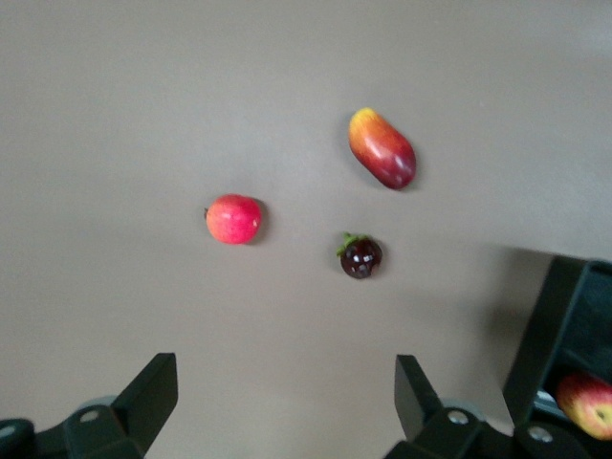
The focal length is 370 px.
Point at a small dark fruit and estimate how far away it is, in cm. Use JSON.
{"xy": [360, 253], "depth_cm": 51.1}
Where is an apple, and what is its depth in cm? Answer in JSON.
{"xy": [232, 217], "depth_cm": 52.9}
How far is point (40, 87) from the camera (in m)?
0.65
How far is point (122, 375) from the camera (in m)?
0.68
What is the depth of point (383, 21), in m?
0.52
